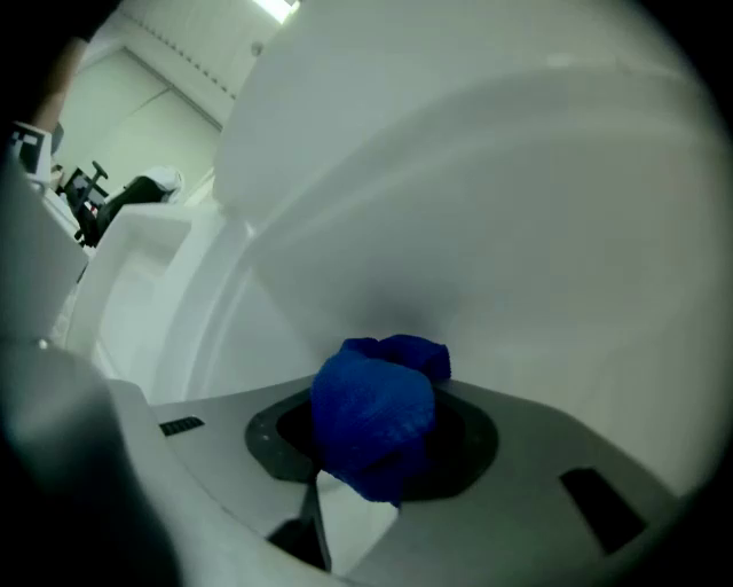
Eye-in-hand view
what depth is the spot at (x=267, y=407) at
Looks like 6.0 centimetres.

What's the range from the camera to the spot at (x=217, y=280)?
The camera is 7.8 centimetres from the spot at (x=217, y=280).

Estimate how far from the lens the spot at (x=243, y=217) is.
It's roughly 9.1 centimetres from the lens.

How far do you reckon the spot at (x=296, y=392) is from the spot at (x=267, y=407)?
Best guess: 1.7 centimetres.

